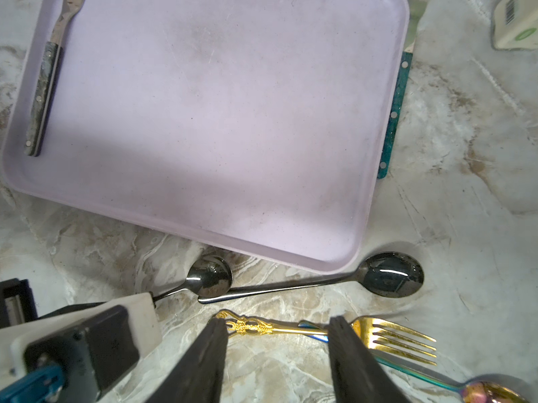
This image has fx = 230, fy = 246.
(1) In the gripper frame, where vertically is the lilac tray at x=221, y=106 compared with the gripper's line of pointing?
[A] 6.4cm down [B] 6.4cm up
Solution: B
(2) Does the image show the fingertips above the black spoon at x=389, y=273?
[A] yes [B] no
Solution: B
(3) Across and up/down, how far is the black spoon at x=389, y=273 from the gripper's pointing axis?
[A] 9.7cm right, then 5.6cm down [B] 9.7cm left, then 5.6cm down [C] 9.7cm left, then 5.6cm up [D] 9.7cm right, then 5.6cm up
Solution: A
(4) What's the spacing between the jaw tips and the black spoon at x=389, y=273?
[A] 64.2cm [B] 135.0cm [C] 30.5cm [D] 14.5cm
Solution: D
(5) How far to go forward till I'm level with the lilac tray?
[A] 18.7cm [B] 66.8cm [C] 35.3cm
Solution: A
